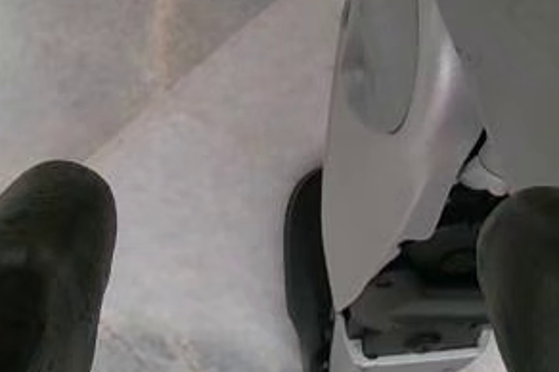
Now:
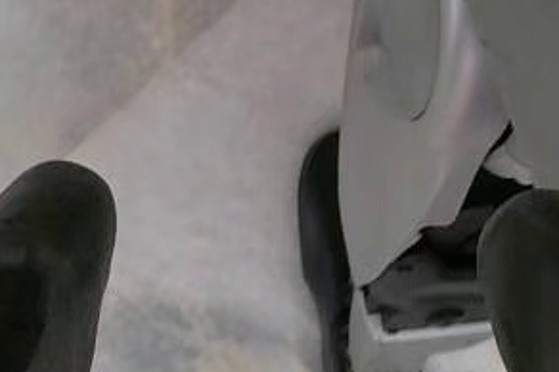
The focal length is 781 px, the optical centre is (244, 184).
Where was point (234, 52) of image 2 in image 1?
[225, 87]
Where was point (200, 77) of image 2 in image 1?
[190, 111]
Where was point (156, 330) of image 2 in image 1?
[139, 359]
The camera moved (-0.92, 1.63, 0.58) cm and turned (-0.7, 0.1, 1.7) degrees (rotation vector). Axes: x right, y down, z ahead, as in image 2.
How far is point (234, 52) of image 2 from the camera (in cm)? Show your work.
In image 1: (225, 87)
Lens distortion: small
Corrected for the turn = (225, 87) rotated by (0.7, -0.1, -1.7) degrees = (221, 78)
Disparity in y = 78 − 52 = 26 px
Pixels from centre = 78 − 184 = -106 px
Depth = (focal length × move down − pixels from centre × move ahead) ÷ disparity = (781 × 1.63 − (-106) × 0.58) ÷ 26 = (1273.03 − (-61.48)) ÷ 26 = 1334.51 ÷ 26 = 51.3 cm
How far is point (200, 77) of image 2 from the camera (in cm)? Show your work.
In image 1: (190, 111)
Lens distortion: small
Corrected for the turn = (190, 111) rotated by (0.7, -0.1, -1.7) degrees = (186, 103)
Disparity in y = 103 − 77 = 26 px
Pixels from centre = 103 − 184 = -81 px
Depth = (focal length × move down − pixels from centre × move ahead) ÷ disparity = (781 × 1.63 − (-81) × 0.58) ÷ 26 = (1273.03 − (-46.98)) ÷ 26 = 1320.01 ÷ 26 = 50.8 cm
